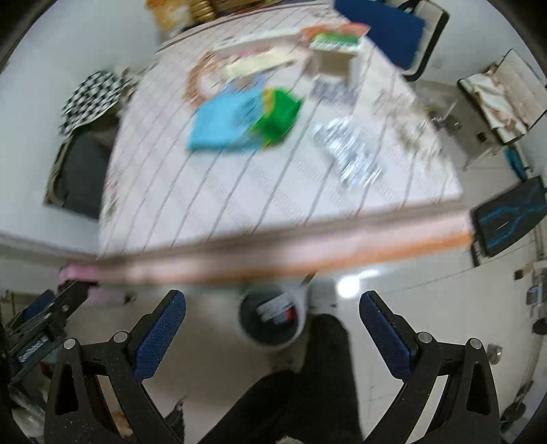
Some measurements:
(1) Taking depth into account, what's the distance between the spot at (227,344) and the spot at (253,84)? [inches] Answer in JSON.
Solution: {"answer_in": 41}
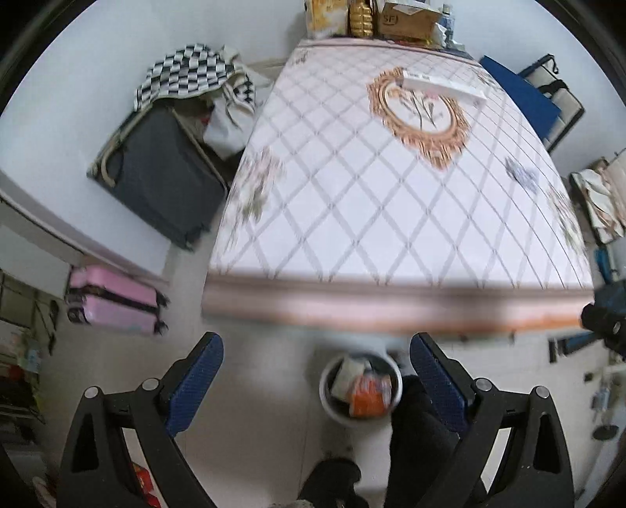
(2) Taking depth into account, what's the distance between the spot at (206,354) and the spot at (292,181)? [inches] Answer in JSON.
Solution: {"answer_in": 11}
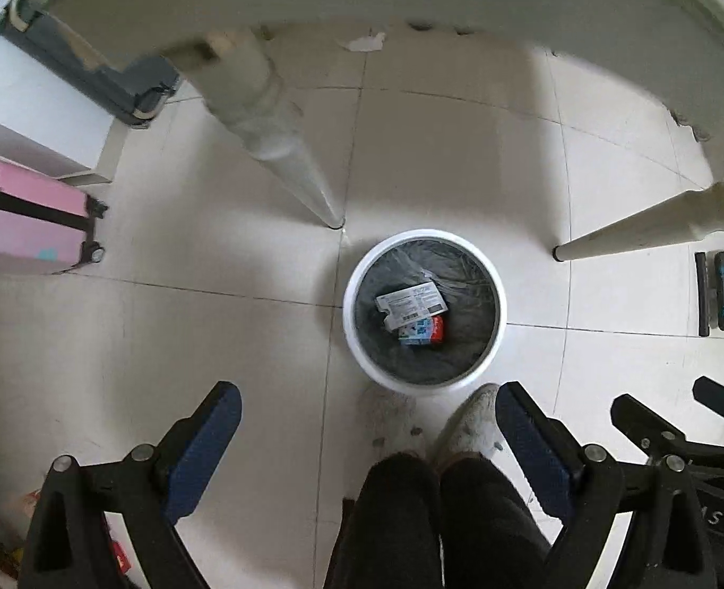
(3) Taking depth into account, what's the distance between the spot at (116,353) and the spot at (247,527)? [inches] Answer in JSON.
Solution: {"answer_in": 24}
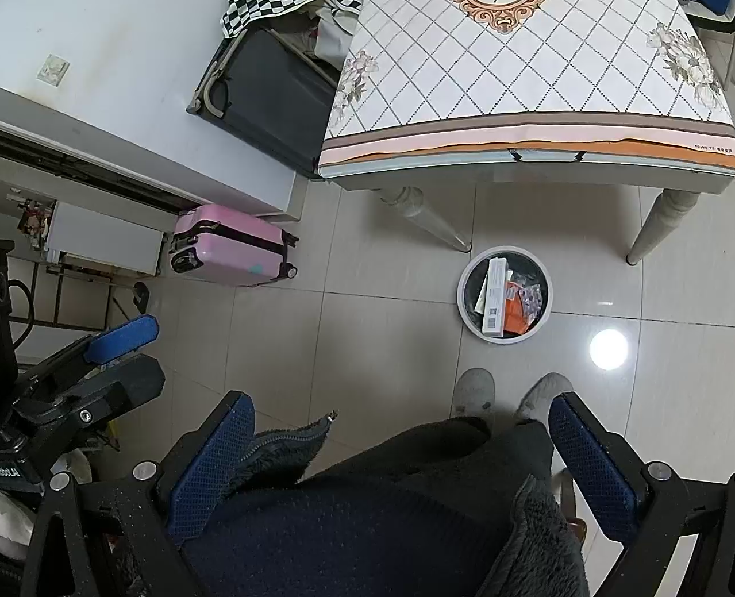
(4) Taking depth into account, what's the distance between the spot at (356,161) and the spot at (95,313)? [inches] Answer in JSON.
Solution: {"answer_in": 132}
